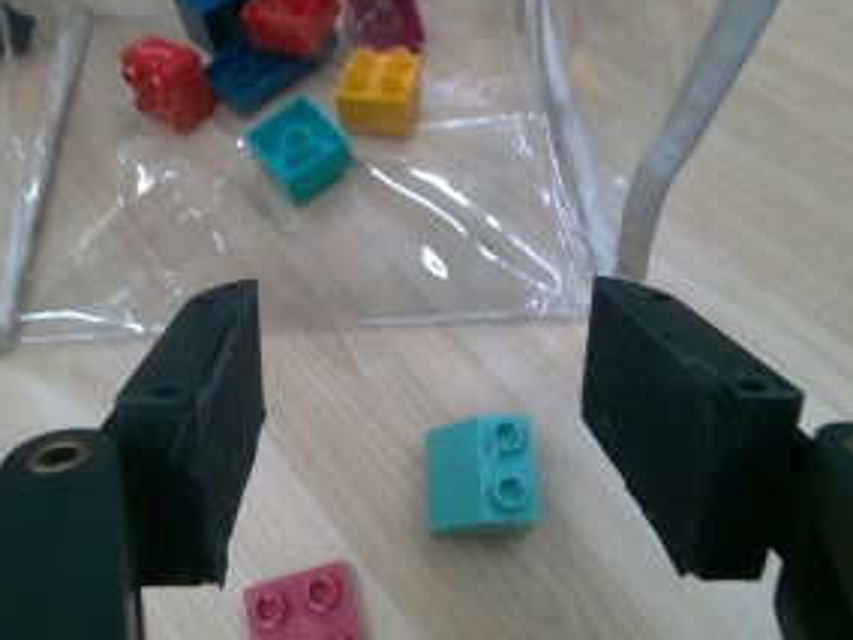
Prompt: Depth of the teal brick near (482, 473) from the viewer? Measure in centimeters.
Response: 19 centimeters.

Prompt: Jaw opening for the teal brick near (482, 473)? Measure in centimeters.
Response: 3 centimeters.

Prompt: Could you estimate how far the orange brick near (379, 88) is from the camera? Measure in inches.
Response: 11 inches.

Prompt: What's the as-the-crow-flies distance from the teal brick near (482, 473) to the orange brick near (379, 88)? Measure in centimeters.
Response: 16 centimeters.

